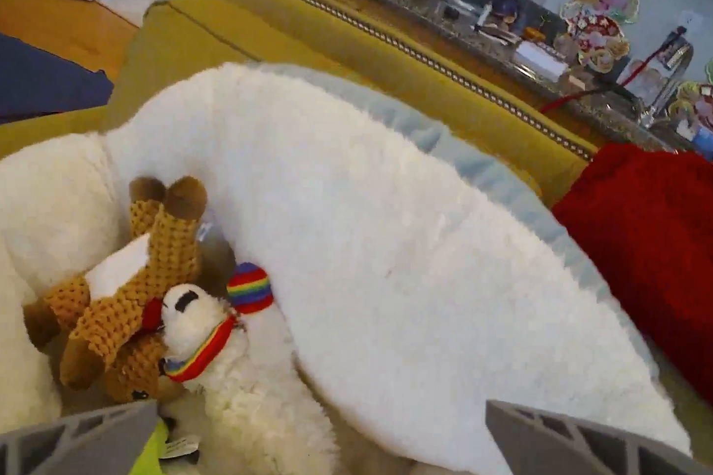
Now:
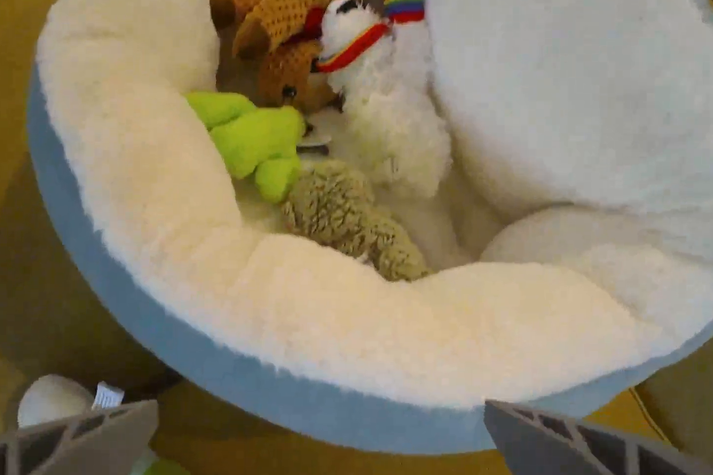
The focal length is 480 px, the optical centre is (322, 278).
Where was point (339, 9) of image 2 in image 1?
[178, 304]
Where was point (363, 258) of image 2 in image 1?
out of view
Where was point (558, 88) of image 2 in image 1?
[436, 379]
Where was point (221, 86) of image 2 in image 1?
[59, 401]
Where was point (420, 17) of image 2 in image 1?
[270, 302]
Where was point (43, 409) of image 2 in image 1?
out of view
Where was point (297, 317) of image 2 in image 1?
out of view
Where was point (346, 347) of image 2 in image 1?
out of view
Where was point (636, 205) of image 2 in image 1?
out of view
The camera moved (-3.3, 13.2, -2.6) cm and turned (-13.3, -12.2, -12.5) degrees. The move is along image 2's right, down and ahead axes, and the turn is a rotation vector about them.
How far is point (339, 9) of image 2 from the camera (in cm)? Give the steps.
Same point in image 1: (178, 304)
Lens distortion: too large to triangulate
Depth ≈ 35.1 cm
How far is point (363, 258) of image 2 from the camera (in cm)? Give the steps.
Same point in image 1: out of view, so can't triangulate
Depth ≈ 33.6 cm
